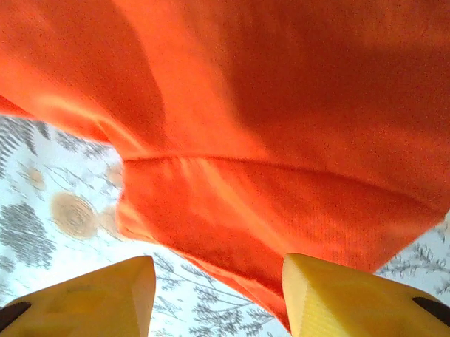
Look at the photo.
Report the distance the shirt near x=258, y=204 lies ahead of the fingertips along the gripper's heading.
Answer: 6.1 centimeters.
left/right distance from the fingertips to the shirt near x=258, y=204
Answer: 2.2 centimeters to the right.
